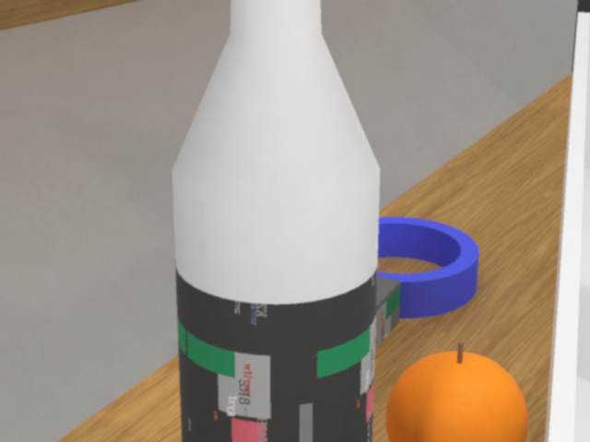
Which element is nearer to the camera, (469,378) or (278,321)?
(278,321)

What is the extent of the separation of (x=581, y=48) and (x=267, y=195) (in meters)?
0.48

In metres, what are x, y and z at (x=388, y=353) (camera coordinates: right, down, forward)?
(0.052, 0.074, 0.748)

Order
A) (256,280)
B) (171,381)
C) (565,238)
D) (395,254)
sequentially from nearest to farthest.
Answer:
(256,280) → (565,238) → (171,381) → (395,254)

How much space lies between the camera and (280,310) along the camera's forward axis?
0.47m

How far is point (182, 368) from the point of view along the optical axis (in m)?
0.51

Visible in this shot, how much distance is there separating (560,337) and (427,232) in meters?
0.34

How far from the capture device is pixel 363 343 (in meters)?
0.50

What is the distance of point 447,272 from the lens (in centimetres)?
79.0

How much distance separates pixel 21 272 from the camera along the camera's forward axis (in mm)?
2527

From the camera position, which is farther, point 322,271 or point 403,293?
point 403,293

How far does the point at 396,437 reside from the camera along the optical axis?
0.61 m

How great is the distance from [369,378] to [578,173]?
21.6 cm

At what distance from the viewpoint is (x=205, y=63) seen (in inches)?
149.71

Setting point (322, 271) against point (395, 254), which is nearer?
point (322, 271)

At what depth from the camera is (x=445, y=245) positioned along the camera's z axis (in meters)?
0.84

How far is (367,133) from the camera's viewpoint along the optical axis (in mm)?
3254

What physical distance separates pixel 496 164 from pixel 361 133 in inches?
22.05

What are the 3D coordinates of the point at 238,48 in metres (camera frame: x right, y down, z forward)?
(-0.019, -0.059, 0.461)

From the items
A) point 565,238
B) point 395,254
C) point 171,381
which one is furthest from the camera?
point 395,254

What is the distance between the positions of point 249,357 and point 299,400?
2.5cm

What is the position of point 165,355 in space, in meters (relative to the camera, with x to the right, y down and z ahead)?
(-0.215, 0.224, 2.228)

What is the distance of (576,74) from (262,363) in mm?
421
